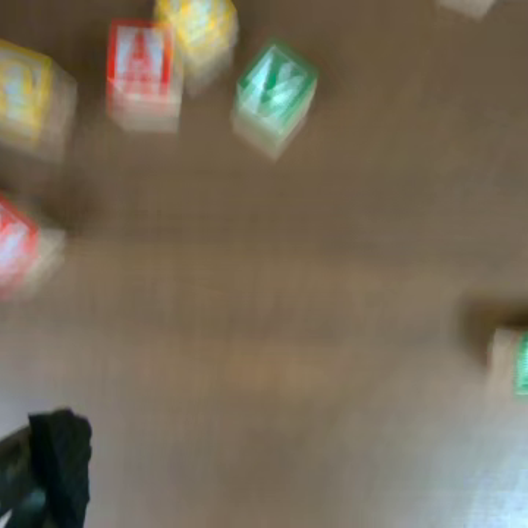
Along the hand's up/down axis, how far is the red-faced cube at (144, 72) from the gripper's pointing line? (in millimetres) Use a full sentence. Aligning the fingers with the red-faced cube at (144, 72), as seen in the wrist camera, takes a vertical move of 55 millimetres up.
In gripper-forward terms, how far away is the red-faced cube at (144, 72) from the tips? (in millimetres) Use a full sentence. The red-faced cube at (144, 72) lies ahead of the gripper tips, along the gripper axis, by 177 millimetres.
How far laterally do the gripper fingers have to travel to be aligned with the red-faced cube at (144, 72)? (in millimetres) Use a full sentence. The side offset from the fingertips to the red-faced cube at (144, 72) works out to 87 millimetres to the left.
